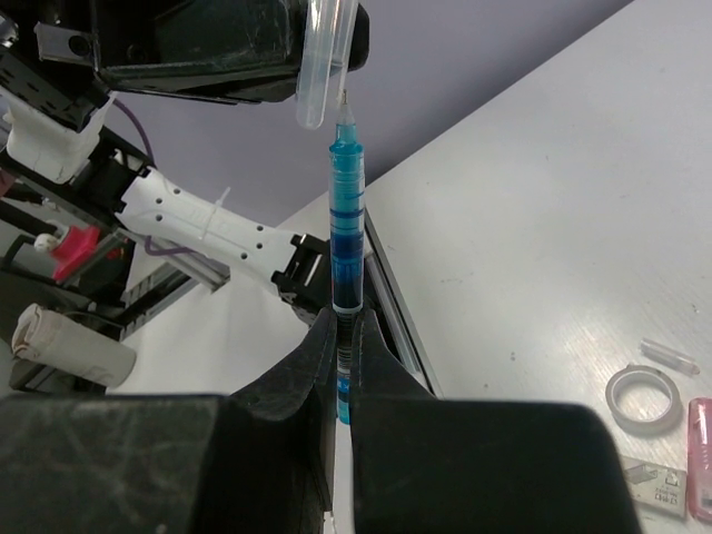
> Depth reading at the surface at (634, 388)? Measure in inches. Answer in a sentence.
The camera's distance to the surface at (634, 388) comes out to 14.3 in.
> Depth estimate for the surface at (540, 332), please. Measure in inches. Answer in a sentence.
Relative to the camera, the surface at (540, 332) sits at a depth of 17.2 in.
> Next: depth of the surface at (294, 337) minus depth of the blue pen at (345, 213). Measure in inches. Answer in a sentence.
Along the depth axis, the surface at (294, 337) lies beyond the blue pen at (345, 213) by 19.8 in.
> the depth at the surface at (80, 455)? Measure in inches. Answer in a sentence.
The picture puts the surface at (80, 455) at a depth of 1.2 in.
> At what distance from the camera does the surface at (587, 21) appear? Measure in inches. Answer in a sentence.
From where the picture was taken, the surface at (587, 21) is about 26.6 in away.
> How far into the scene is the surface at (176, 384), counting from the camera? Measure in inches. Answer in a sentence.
The distance from the camera to the surface at (176, 384) is 28.4 in.
